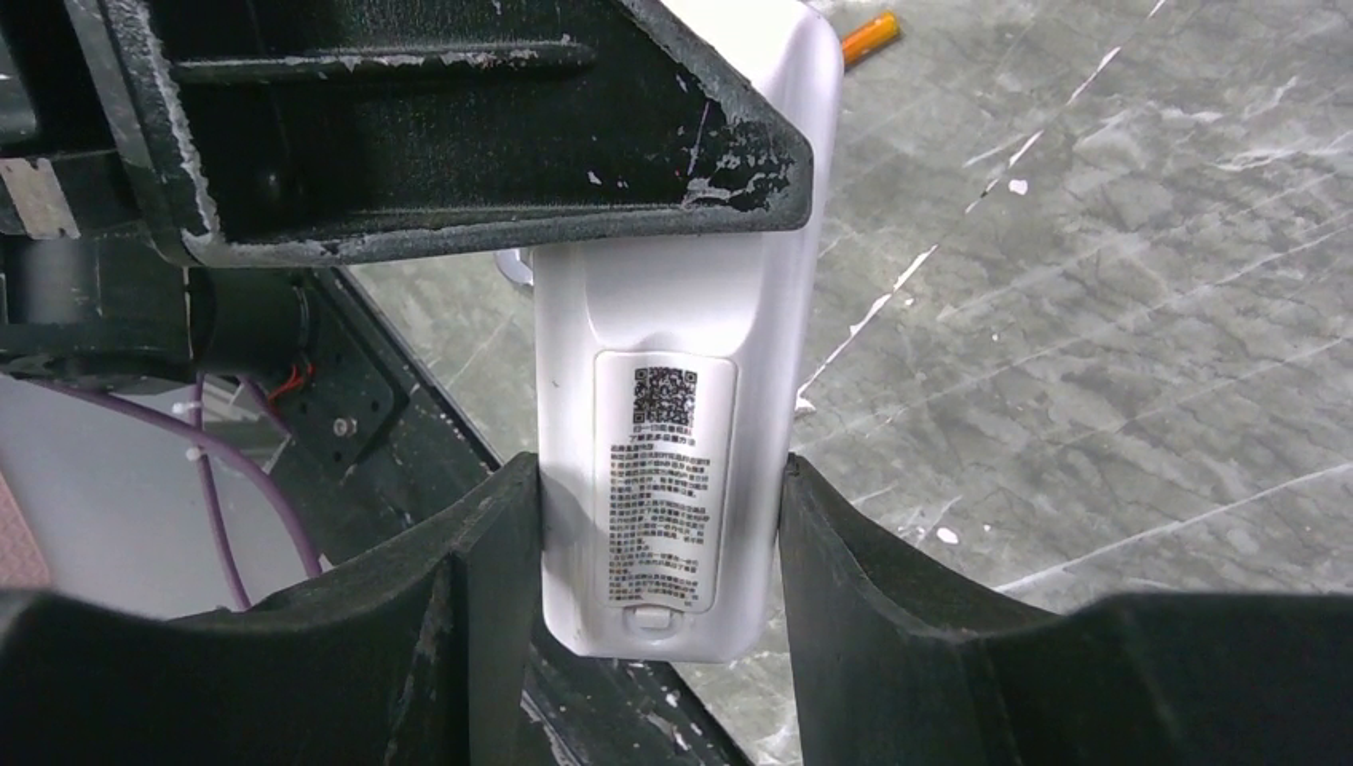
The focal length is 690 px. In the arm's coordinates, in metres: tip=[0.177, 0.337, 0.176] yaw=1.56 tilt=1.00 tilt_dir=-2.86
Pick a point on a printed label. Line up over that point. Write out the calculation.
Printed label: at (664, 391)
Spot straight below the gripper: (662, 466)
Error right in the image: about 0.015 m
Error up in the image: about 0.014 m
Image right, in the arm's axes = (cos(yaw), sin(yaw)) = (cos(1.56), sin(1.56)) = (0.011, 1.000)
Image up, in the arm's axes = (-sin(yaw), cos(yaw)) = (-1.000, 0.011)
Move = error right * image right + error up * image up = 0.015 * (0.011, 1.000) + 0.014 * (-1.000, 0.011) = (-0.014, 0.015) m
Target = tip + move = (0.177, 0.337) + (-0.014, 0.015) = (0.163, 0.352) m
Length of the move = sqrt((-0.014)^2 + 0.015^2) = 0.021 m
Lined up before the move (within 0.02 m)? 0.021 >= 0.02, so no
